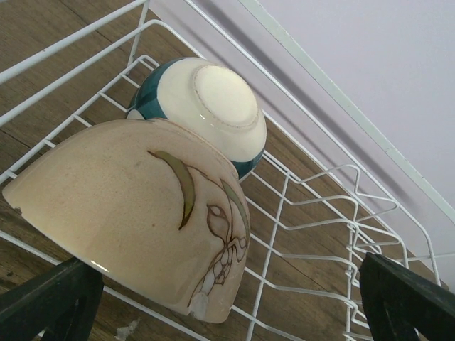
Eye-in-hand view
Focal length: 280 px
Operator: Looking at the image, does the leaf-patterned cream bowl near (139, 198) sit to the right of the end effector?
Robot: no
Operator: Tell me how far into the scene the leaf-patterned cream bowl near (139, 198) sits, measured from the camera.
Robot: 82 mm
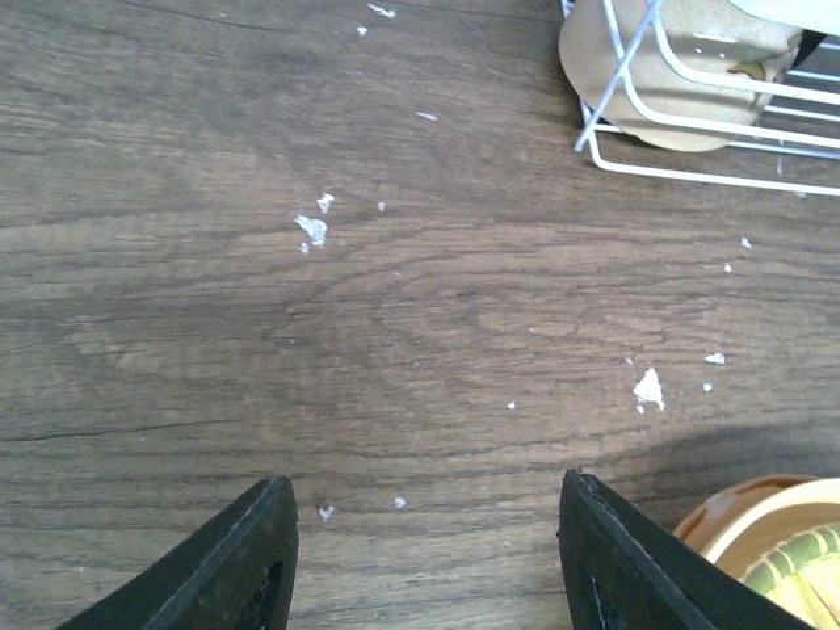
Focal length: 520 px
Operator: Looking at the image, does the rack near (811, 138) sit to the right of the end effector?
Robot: yes
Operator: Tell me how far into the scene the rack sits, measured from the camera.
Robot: 280 mm
